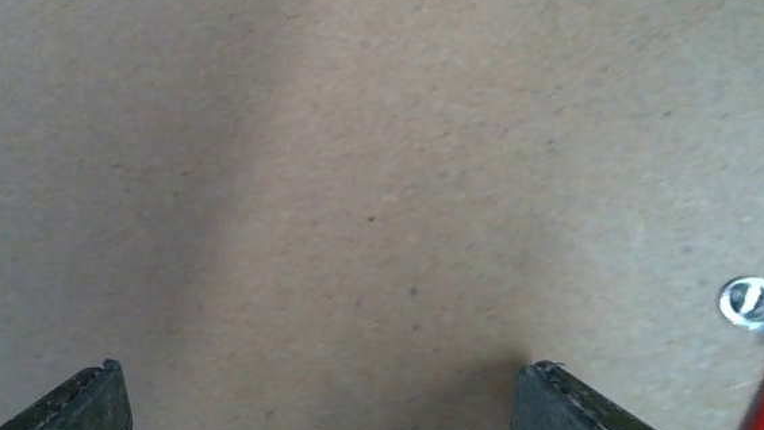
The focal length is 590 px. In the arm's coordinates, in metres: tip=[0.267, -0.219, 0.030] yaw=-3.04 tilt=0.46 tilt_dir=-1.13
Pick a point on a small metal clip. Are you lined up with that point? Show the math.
Small metal clip: at (763, 307)
Going straight down, the gripper lands at: (327, 372)
Gap right in the picture ≈ 0.072 m
Gap up in the picture ≈ 0.013 m
Picture right, in the arm's axes = (cos(yaw), sin(yaw)) = (cos(-3.04), sin(-3.04)) = (-0.995, -0.101)
Picture up, in the arm's axes = (-sin(yaw), cos(yaw)) = (0.101, -0.995)
Move = gap right × picture right + gap up × picture up = 0.072 × (-0.995, -0.101) + 0.013 × (0.101, -0.995) = (-0.070, -0.020) m
New position = tip + move = (0.267, -0.219) + (-0.070, -0.020) = (0.197, -0.239) m
Distance to move = √((-0.070)² + (-0.020)²) = 0.073 m
Lined up (within 0.02 m)? 0.073 ≥ 0.02, so no
